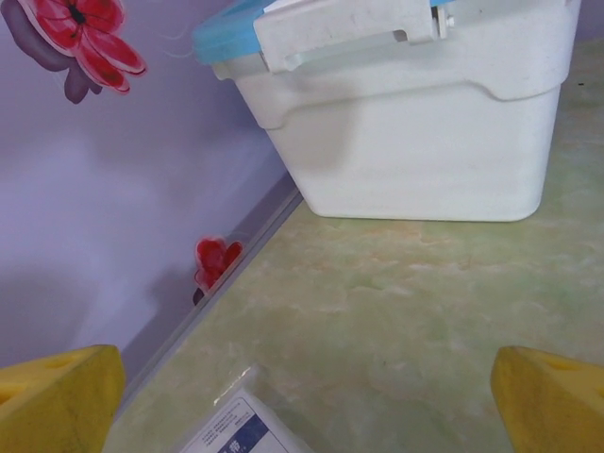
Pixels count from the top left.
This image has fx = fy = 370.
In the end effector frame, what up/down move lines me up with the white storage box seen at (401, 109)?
2.5 cm up.
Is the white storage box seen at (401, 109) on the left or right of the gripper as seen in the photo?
Right.
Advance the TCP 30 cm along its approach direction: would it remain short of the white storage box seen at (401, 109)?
No.
